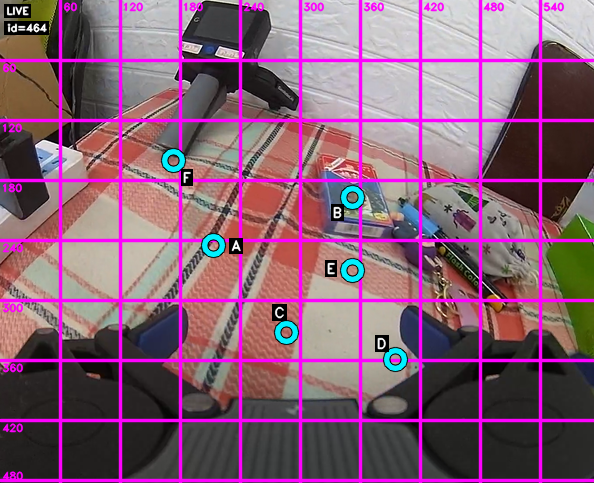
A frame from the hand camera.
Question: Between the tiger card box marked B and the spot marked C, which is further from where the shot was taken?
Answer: the tiger card box marked B

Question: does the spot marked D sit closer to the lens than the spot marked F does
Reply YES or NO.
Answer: YES

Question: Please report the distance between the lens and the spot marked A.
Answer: 236 millimetres

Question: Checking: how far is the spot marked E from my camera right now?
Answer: 244 millimetres

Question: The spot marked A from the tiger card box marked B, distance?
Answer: 123 millimetres

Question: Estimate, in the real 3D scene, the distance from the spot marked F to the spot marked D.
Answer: 258 millimetres

